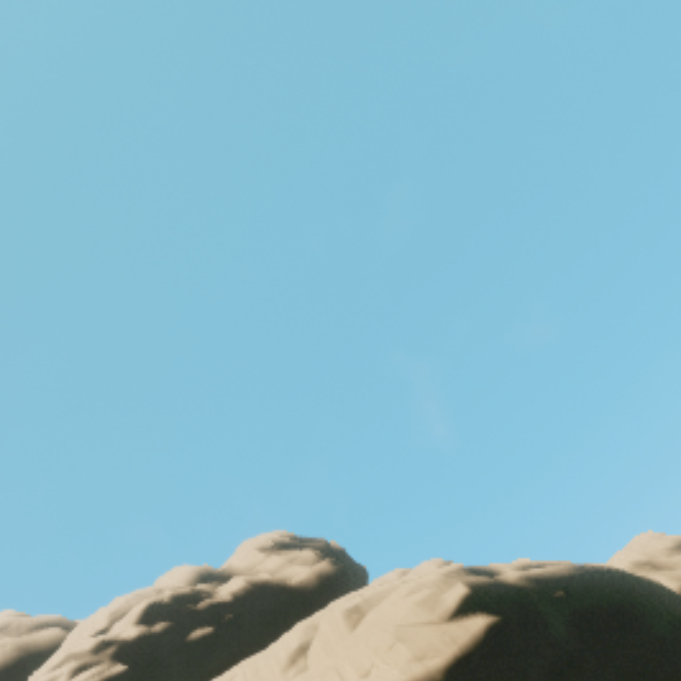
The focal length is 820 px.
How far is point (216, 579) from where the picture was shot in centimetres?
7033

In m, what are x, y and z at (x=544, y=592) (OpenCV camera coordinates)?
(11.34, 13.96, 42.93)

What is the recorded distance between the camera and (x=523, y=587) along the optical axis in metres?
43.2

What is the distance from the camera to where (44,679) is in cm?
5478

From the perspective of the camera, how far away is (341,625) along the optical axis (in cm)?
4278

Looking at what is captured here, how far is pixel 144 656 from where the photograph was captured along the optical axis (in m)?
55.1

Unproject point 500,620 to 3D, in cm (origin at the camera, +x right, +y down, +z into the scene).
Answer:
(803, 1397, 3851)

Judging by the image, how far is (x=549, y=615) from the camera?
137 ft

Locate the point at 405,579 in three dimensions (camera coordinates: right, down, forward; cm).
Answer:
(381, 1385, 4532)

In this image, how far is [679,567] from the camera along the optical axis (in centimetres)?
7437

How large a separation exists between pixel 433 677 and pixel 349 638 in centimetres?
799

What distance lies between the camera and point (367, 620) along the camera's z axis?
42.2 meters

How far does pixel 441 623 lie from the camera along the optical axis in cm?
3864
